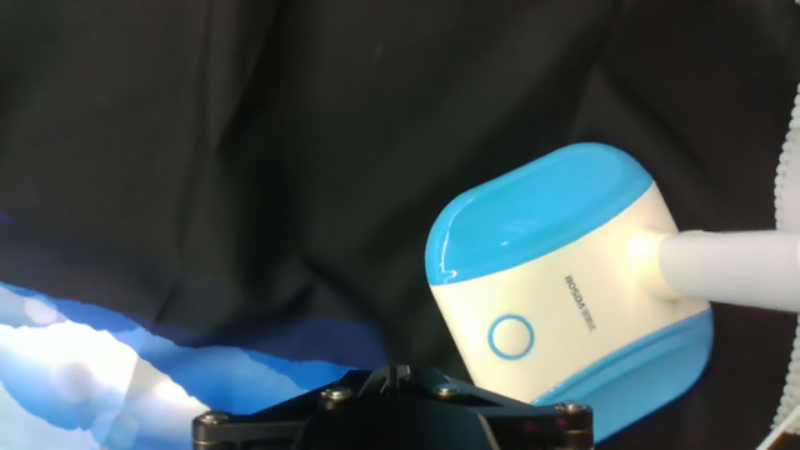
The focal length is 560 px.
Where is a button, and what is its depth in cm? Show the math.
Pixel: (513, 330)
Edges: (489, 337), (533, 337)
Apparent span = 533 - 489 = 44 px
Actual span: about 2.5 cm
Depth = focal length * actual span / apparent span = 560 * 2.5 / 44 = 31.8 cm
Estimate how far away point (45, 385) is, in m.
0.320
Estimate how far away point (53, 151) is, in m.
0.325
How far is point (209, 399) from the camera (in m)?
0.332
